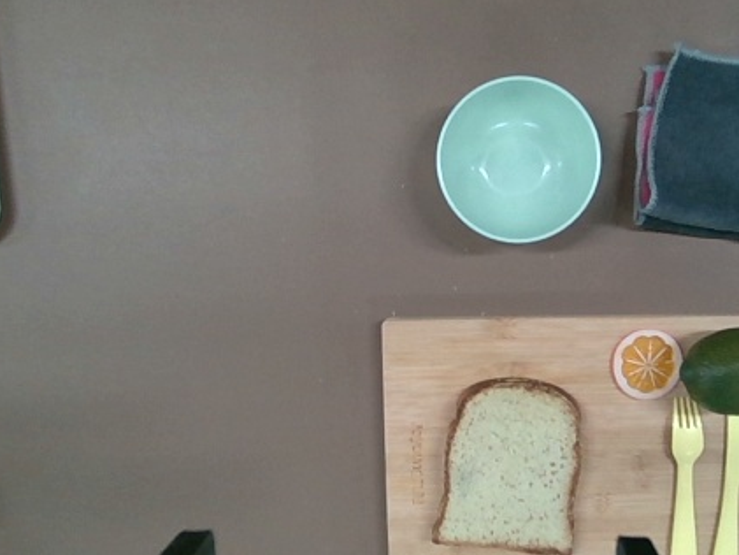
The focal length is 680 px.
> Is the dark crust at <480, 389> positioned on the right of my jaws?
yes
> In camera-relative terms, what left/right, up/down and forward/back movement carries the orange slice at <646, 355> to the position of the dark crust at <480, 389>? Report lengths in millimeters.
left 134 mm / down 26 mm / back 2 mm
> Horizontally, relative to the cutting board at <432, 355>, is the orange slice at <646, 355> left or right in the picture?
right
